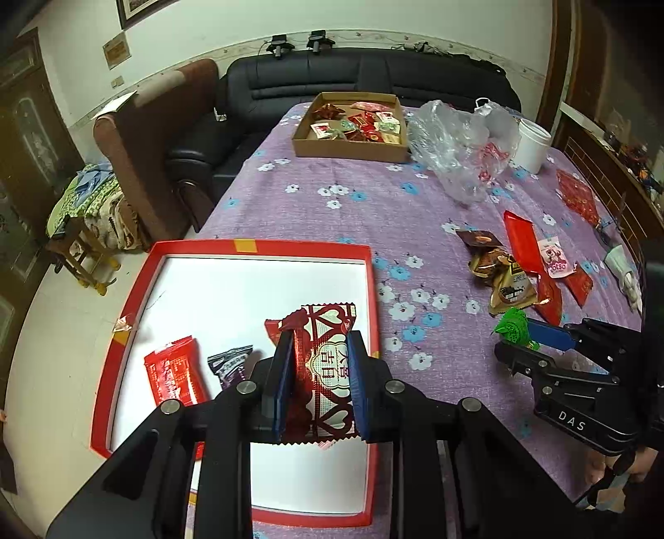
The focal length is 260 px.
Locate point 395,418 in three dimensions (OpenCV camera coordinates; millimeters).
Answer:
(23, 45, 67)

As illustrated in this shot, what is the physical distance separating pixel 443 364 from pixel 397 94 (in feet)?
4.823

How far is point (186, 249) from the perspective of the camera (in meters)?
0.281

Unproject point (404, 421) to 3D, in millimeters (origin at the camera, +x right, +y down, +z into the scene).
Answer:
(24, 42, 61)

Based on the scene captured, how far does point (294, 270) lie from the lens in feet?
0.903

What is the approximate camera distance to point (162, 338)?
0.225 m

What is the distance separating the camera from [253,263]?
0.926ft

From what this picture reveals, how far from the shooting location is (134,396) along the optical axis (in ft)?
0.606

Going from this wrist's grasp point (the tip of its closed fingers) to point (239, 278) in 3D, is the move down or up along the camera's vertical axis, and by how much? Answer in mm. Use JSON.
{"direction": "up", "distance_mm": 28}

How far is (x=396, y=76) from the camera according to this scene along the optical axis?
106.5cm

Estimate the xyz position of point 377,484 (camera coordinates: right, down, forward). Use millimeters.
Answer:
(47, 174, 152)

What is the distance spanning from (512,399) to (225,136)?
4.818ft

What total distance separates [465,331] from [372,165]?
0.300m

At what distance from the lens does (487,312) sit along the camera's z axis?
0.235 meters

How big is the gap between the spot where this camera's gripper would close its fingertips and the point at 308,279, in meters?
0.141

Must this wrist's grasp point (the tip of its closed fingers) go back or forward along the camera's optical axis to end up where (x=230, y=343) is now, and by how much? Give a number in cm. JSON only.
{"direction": "forward", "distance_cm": 9.5}

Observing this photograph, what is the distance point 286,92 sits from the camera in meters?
1.190

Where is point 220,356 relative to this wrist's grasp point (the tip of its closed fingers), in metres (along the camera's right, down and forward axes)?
(-0.085, 0.038, 0.070)

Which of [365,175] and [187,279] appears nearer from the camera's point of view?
[187,279]

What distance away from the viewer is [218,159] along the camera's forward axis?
3.600 ft

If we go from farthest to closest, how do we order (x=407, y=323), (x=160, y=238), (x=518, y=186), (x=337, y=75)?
(x=160, y=238)
(x=337, y=75)
(x=518, y=186)
(x=407, y=323)

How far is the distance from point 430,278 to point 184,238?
151.6 centimetres

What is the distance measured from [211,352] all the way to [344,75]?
147.0 cm

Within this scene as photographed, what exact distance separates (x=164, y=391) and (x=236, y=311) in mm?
109

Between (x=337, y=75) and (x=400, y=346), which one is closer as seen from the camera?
(x=400, y=346)

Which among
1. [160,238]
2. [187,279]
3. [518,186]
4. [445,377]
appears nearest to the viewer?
[445,377]

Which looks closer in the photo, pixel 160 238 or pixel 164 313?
pixel 164 313
